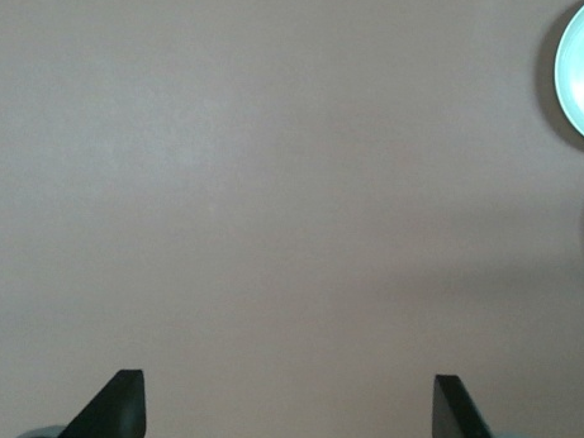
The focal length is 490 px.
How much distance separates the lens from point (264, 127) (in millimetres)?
601

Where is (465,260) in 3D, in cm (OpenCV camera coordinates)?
(21.8, 5.2, 60.6)

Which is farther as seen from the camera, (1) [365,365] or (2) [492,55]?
(1) [365,365]

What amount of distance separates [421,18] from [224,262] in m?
0.38

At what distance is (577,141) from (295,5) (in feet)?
1.25

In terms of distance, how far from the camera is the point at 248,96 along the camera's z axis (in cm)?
59.8

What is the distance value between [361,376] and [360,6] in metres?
0.46

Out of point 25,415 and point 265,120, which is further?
point 25,415

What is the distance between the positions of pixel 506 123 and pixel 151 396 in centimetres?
56.7

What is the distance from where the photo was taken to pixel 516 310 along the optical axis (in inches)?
24.00

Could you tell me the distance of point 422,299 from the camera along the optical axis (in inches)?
24.18

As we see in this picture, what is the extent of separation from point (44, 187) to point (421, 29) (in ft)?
1.64

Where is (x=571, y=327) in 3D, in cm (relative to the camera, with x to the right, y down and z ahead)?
(35.9, 13.9, 60.8)

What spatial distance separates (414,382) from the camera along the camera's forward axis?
626 mm

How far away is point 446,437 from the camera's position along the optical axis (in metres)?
0.13

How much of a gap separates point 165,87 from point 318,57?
19.0cm

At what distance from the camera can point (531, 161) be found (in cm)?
58.9

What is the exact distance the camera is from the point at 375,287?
0.62m

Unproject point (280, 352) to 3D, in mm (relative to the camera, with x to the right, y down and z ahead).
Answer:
(-14, 171, 631)

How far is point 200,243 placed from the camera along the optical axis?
622mm
